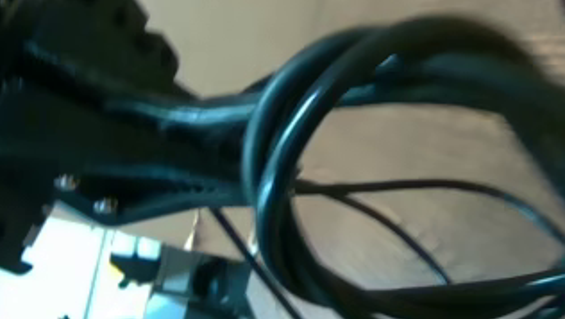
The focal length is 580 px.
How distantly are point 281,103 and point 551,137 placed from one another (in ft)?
0.140

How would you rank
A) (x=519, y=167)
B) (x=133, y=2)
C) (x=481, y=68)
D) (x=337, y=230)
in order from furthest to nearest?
(x=337, y=230)
(x=519, y=167)
(x=133, y=2)
(x=481, y=68)

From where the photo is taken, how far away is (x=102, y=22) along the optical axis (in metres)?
0.162

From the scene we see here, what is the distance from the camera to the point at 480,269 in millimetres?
392

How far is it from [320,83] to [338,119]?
0.646 metres

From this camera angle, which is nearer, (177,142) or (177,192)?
(177,142)

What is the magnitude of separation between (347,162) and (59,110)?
530mm

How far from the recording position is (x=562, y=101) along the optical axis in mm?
86

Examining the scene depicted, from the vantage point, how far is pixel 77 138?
15.0cm

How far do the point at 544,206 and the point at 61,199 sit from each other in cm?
28.1

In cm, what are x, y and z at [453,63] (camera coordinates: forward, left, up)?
(8.8, -2.6, 1.5)

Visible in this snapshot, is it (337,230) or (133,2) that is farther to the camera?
(337,230)

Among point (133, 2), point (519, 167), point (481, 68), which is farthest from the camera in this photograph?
point (519, 167)

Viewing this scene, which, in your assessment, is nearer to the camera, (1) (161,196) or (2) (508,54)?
(2) (508,54)

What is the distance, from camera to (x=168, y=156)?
150 millimetres

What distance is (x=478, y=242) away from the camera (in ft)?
1.315

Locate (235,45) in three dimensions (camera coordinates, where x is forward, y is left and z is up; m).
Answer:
(0.913, 0.073, 0.178)

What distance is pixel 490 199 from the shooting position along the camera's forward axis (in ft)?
1.307

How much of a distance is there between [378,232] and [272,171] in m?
0.475

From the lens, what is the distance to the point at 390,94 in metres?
0.093

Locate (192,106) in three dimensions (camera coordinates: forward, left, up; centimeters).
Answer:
(15.0, 2.3, 1.4)

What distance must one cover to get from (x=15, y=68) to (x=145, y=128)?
0.132ft

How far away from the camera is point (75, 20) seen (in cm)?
16.1
